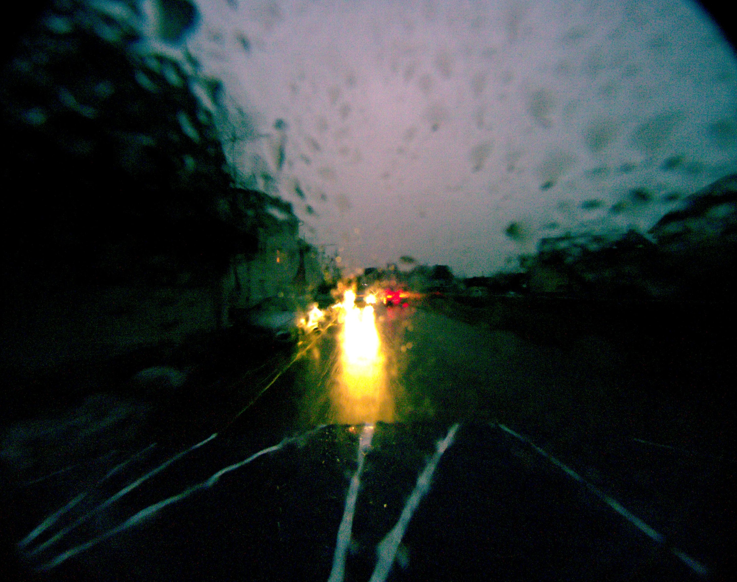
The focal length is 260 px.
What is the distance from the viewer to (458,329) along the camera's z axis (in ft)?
34.5

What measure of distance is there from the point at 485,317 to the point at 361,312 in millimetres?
10709

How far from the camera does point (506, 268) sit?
3275cm

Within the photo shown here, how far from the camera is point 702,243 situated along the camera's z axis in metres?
20.7

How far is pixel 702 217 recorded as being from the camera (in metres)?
20.4

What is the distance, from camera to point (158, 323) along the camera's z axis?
23.2 feet

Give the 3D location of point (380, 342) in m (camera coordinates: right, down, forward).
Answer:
(0.33, 1.59, 8.53)

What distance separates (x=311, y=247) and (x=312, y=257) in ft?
7.19

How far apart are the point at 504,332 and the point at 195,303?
417 inches

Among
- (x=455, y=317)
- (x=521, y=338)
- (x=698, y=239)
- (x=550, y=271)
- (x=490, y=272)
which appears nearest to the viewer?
(x=521, y=338)

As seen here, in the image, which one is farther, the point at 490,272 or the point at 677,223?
the point at 490,272

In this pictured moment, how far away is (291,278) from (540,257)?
41370 mm

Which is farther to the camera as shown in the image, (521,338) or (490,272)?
(490,272)

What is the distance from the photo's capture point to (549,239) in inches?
1882

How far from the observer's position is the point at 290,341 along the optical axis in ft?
22.5

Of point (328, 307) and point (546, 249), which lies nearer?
point (328, 307)

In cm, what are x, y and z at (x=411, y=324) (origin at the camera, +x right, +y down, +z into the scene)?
(205, 150, 1265)

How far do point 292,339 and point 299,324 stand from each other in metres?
0.57

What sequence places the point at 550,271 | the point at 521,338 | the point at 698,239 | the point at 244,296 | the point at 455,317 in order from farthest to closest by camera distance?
the point at 550,271 → the point at 698,239 → the point at 244,296 → the point at 455,317 → the point at 521,338

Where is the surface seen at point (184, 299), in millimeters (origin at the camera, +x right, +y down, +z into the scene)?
(-5813, 186, 8116)

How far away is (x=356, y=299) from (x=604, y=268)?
142 feet

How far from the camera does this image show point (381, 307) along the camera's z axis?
2513cm

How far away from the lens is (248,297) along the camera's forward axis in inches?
647
